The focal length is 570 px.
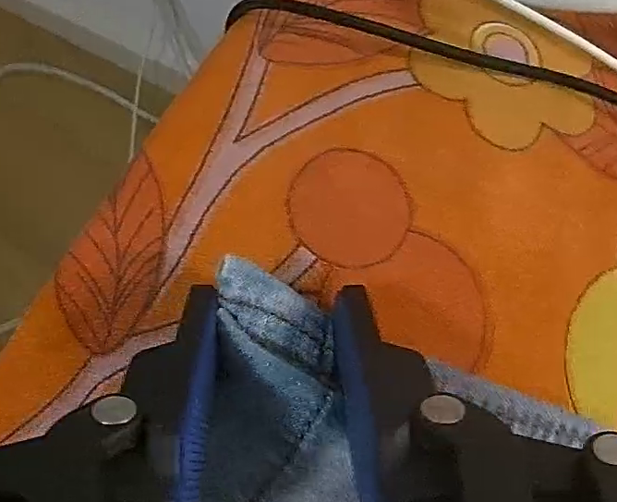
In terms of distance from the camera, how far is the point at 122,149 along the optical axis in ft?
1.65

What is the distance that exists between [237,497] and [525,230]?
0.302ft

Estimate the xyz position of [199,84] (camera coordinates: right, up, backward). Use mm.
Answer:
(-30, 45, -147)

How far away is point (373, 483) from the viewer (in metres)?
0.07

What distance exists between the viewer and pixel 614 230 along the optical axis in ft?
0.45

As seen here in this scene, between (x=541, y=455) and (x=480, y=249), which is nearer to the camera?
(x=541, y=455)

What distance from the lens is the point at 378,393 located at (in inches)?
3.38

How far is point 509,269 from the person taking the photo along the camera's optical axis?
132mm

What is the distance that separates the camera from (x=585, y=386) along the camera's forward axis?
12.3 centimetres

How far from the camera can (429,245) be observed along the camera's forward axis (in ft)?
0.44

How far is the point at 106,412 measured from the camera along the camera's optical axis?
3.04 inches

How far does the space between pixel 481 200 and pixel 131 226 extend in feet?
0.28

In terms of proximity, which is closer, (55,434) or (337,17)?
(55,434)

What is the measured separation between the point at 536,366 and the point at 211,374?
0.243 feet

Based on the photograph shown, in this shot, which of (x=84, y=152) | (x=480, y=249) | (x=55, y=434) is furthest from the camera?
(x=84, y=152)

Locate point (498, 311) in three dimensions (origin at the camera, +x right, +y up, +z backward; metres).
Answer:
(0.045, -0.015, -0.129)

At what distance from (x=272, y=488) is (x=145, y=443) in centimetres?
4.5

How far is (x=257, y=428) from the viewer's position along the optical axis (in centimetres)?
11.4

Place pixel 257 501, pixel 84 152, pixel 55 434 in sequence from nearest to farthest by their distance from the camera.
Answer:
1. pixel 55 434
2. pixel 257 501
3. pixel 84 152

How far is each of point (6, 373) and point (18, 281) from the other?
0.39 meters

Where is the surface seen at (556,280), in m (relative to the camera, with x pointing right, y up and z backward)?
(0.061, -0.009, -0.132)

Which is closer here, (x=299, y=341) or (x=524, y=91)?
(x=299, y=341)

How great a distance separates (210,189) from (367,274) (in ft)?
0.14
